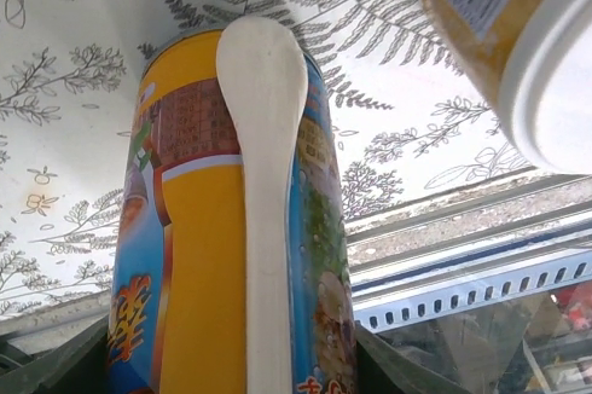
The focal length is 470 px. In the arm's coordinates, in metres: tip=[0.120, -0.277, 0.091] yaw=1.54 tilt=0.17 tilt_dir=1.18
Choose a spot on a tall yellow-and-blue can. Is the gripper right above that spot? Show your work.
Tall yellow-and-blue can: at (212, 334)
Where the gripper would land: (199, 158)
Error right in the image ≈ -0.006 m, ignoring height (the point only appears right of the landing spot because of the viewpoint)
Error up in the image ≈ 0.045 m, ignoring height (the point only appears below the landing spot because of the viewpoint)
Image right, in the arm's axes = (cos(yaw), sin(yaw)) = (cos(1.54), sin(1.54)) = (0.031, 1.000)
Image up, in the arm's axes = (-sin(yaw), cos(yaw)) = (-1.000, 0.031)
Move = error right × image right + error up × image up = -0.006 × (0.031, 1.000) + 0.045 × (-1.000, 0.031) = (-0.045, -0.005) m
New position = tip + move = (0.120, -0.277) + (-0.045, -0.005) = (0.075, -0.282) m
Distance to move = √((-0.045)² + (-0.005)²) = 0.045 m
Lined up (within 0.02 m)? 0.045 ≥ 0.02, so no
